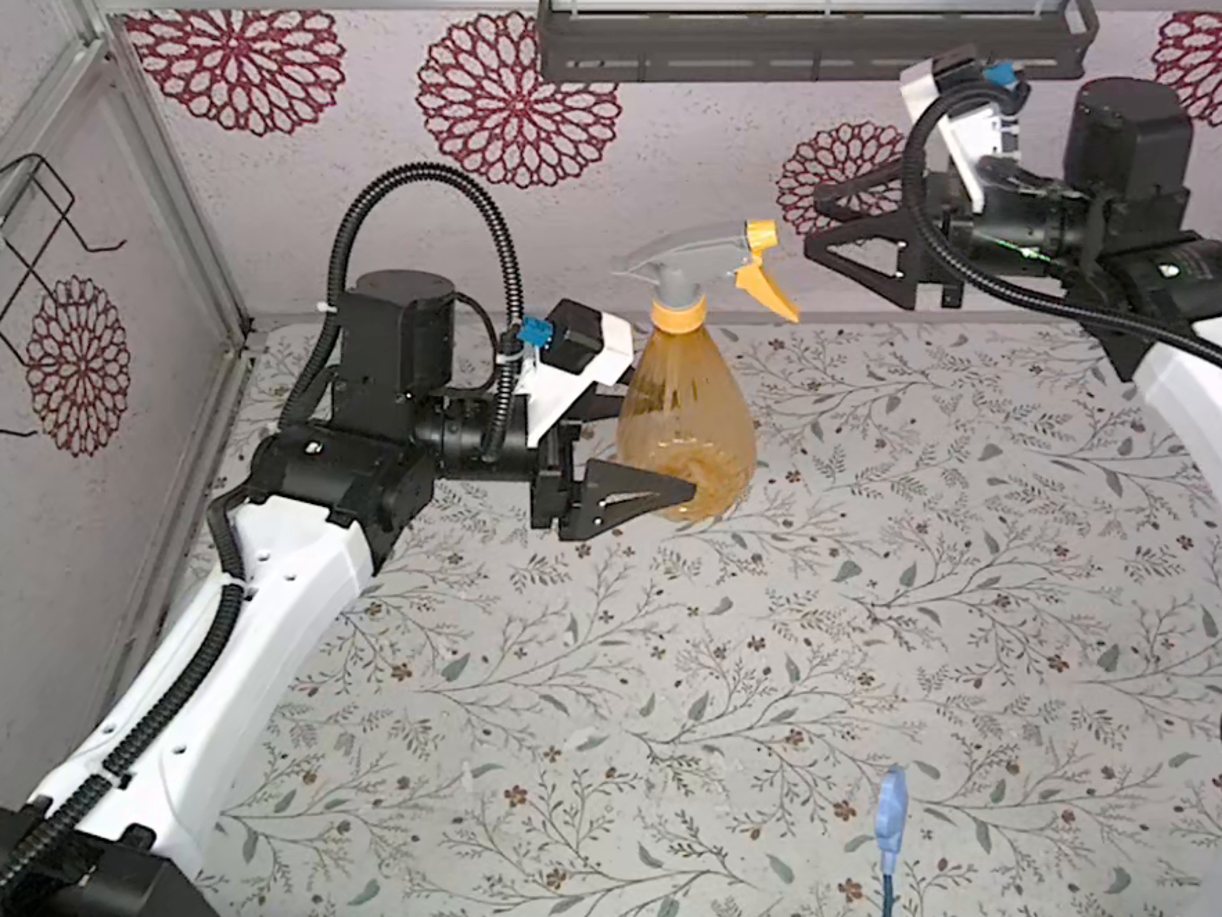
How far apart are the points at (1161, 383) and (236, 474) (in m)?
0.91
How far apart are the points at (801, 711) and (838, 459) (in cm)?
29.1
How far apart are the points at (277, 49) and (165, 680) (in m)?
0.74
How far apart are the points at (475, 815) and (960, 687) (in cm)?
44.4
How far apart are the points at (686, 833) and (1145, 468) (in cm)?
62.5
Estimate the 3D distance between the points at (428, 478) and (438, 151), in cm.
61.3
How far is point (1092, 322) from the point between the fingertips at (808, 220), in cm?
19.2
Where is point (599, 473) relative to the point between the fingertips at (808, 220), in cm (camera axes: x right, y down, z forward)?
-13.3, 16.3, -7.5
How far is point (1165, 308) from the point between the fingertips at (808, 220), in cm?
22.8
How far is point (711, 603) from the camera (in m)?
1.00
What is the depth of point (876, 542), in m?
1.04
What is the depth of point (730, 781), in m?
0.89
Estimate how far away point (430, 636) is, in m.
0.97
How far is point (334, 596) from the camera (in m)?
0.53
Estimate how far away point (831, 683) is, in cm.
94.3
